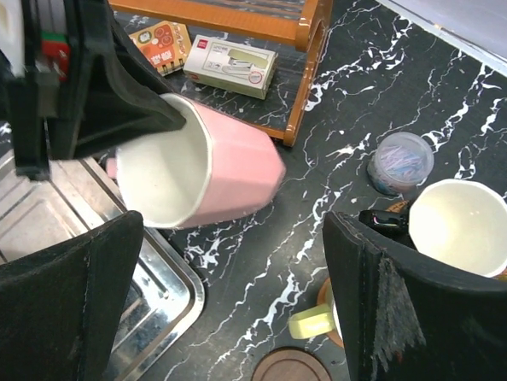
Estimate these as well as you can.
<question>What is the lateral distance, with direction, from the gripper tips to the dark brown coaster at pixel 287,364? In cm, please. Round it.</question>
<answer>5 cm right, more or less.</answer>
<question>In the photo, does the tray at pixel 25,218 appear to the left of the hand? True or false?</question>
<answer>true</answer>
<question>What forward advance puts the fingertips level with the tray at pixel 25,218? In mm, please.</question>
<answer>Around 167 mm forward.</answer>
